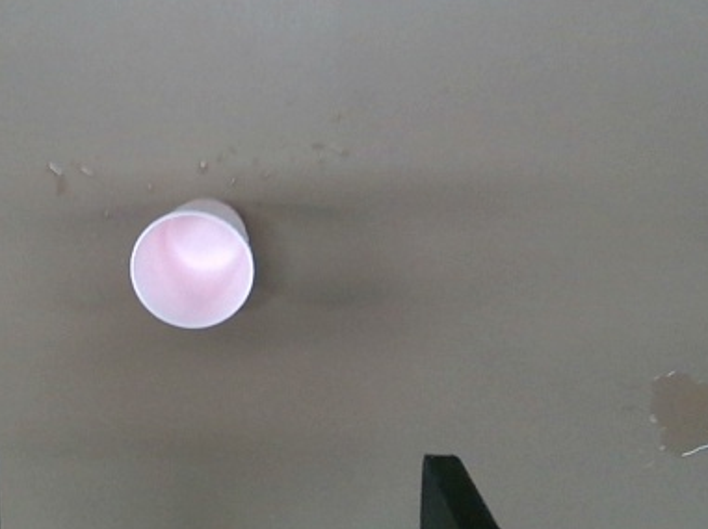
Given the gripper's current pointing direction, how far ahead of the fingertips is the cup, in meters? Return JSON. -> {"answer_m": 0.347}
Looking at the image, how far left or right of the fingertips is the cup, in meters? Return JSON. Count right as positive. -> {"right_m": -0.037}
